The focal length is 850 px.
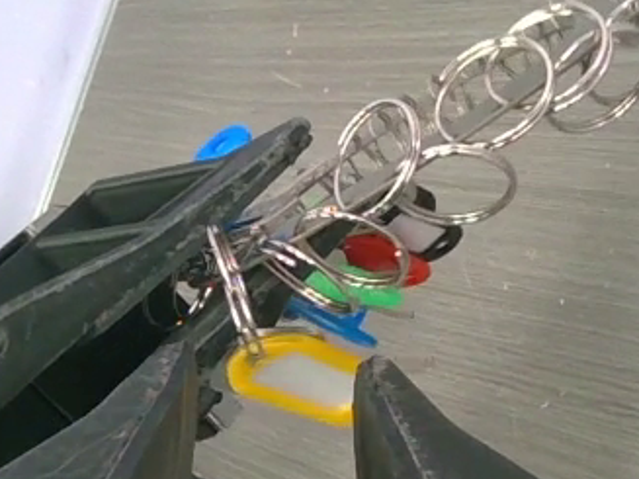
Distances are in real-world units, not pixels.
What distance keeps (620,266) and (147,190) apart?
30.8cm

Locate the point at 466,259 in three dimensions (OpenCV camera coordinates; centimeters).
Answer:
(8.5, 1.2, 49.8)

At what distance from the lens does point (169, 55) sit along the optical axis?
0.716m

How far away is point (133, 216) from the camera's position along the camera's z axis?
214mm

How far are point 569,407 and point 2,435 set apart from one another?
33.3 cm

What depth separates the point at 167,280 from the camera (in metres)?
0.180

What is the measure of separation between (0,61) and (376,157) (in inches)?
29.19

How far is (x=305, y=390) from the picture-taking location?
0.183 m

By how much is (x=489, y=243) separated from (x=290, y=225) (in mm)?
335

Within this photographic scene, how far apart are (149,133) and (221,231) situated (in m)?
0.555

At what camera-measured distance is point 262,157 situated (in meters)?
0.169

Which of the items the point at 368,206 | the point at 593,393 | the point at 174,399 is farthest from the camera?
the point at 593,393

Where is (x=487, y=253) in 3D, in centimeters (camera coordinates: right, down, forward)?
(9.6, 0.8, 49.1)

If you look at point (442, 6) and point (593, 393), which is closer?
point (593, 393)

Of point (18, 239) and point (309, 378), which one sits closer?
point (309, 378)

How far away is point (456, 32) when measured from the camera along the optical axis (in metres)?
0.547

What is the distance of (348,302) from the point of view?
0.550ft

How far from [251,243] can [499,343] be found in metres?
0.324

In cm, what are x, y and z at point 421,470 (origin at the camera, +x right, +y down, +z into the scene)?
(1.1, 2.5, 9.1)

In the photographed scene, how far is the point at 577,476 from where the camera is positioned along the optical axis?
1.398ft

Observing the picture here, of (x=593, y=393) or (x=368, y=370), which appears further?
(x=593, y=393)

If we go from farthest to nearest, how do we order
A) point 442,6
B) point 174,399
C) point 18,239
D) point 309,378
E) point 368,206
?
point 442,6
point 18,239
point 309,378
point 368,206
point 174,399

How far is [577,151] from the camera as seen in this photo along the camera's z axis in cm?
47.6
